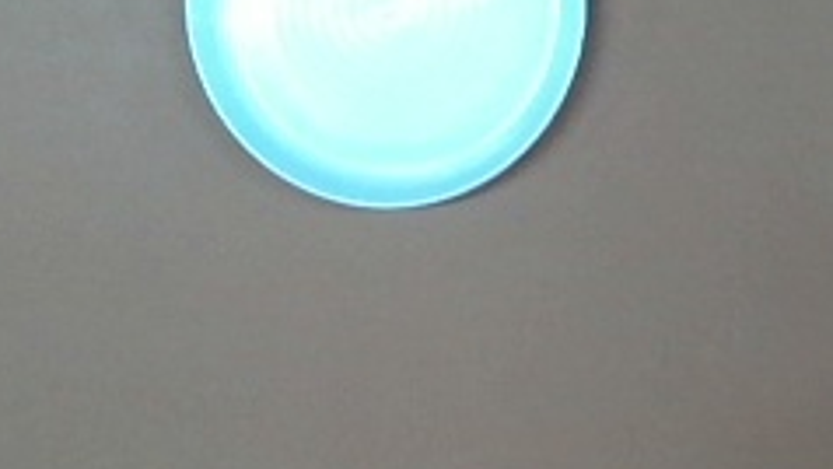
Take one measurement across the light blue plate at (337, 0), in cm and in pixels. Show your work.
Physical size: about 18.5 cm
Edge pixels: (187, 0), (586, 0)
Apparent size = 586 - 187 = 399 px
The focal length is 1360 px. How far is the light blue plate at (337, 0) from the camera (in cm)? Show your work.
Distance = focal length * physical size / apparent size = 1360 * 18.5 / 399 = 63.1 cm
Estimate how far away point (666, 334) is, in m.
0.652
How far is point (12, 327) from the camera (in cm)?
67.6
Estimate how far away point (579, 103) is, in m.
0.637
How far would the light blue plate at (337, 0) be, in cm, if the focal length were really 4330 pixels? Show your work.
Distance = focal length * physical size / apparent size = 4330 * 18.5 / 399 = 200.8 cm
